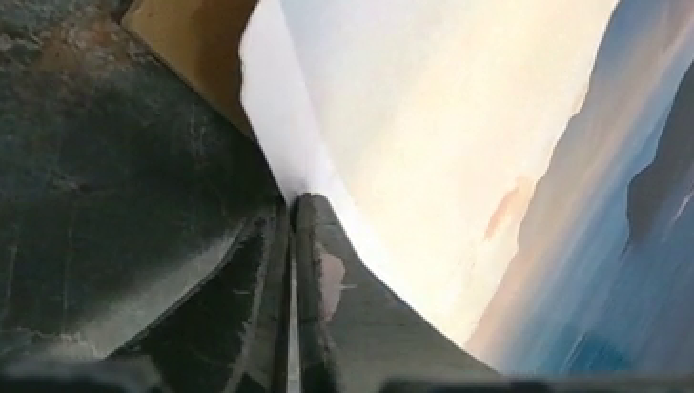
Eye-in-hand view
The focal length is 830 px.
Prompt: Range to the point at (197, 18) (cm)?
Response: The camera is 12.7 cm from the point at (197, 18).

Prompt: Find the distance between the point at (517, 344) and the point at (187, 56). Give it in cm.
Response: Roughly 15.5 cm.

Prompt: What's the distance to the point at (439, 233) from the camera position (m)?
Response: I'd estimate 0.198 m.

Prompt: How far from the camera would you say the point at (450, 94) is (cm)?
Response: I'd estimate 18.4 cm.

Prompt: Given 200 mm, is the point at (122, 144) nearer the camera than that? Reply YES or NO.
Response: YES

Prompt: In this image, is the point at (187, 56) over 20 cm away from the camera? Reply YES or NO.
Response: NO

